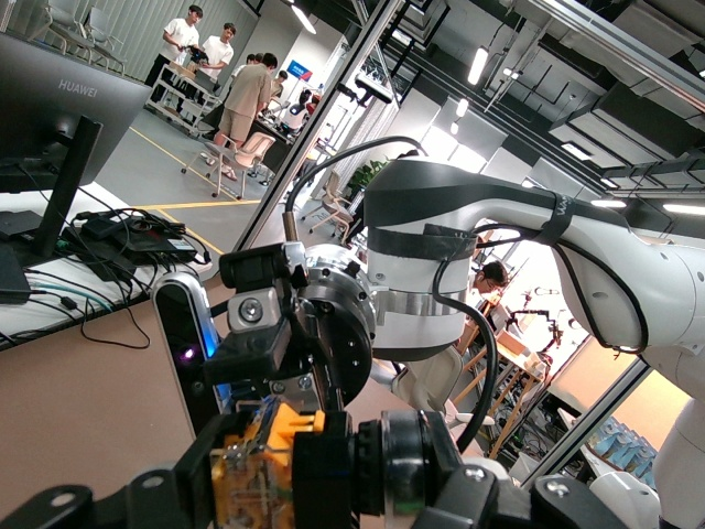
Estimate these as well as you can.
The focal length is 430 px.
Input: Quick check: how far is the spot at (x=164, y=449) from the spot at (x=616, y=244)?
[A] 0.728 metres [B] 1.429 metres [C] 0.370 metres
Output: [A] 0.728 metres
Input: The spot at (x=112, y=436) and the spot at (x=621, y=304): which is further from the camera?
[A] the spot at (x=621, y=304) [B] the spot at (x=112, y=436)
Output: [B] the spot at (x=112, y=436)
Input: For this image, determine the depth of the spot at (x=616, y=244).
[A] 0.649 metres [B] 0.420 metres
Output: [B] 0.420 metres
Input: Between the spot at (x=71, y=456) and the spot at (x=164, y=449), how much farther out is the latter?
[A] 0.049 metres [B] 0.104 metres [C] 0.220 metres [D] 0.023 metres
Output: [B] 0.104 metres
Input: Checking: how far is the spot at (x=323, y=302) from my camera right now?
[A] 1.149 metres [B] 0.732 metres [C] 0.297 metres [D] 0.466 metres
Output: [C] 0.297 metres
Input: From this vantage point, how far off is the spot at (x=160, y=237)?
[A] 0.560 metres [B] 0.844 metres [C] 1.271 metres [D] 0.372 metres
Output: [C] 1.271 metres
Input: From the spot at (x=323, y=302), how far is the spot at (x=112, y=436)?
[A] 5.746 metres [B] 0.579 metres [C] 2.675 metres [D] 1.245 metres
Output: [B] 0.579 metres
